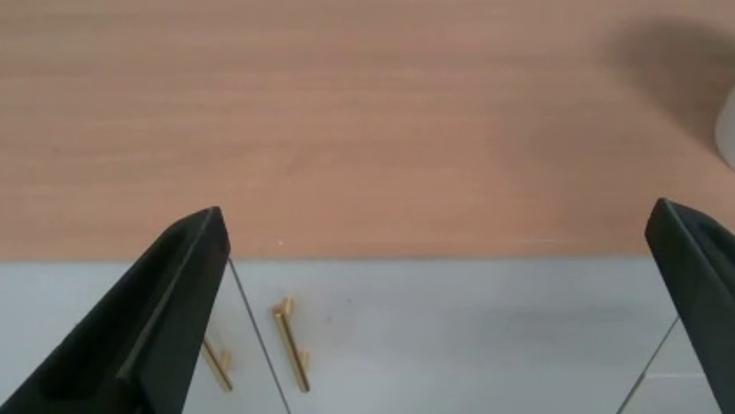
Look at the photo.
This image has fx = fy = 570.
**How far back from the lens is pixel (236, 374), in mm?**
Maybe 621 mm.

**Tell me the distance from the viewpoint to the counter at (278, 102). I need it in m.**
I'd estimate 0.564 m.

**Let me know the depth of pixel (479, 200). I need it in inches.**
Its depth is about 17.9 in.

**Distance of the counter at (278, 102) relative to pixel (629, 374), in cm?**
It's about 48.7 cm.

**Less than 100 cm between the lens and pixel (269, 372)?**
yes

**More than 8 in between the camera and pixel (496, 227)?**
yes

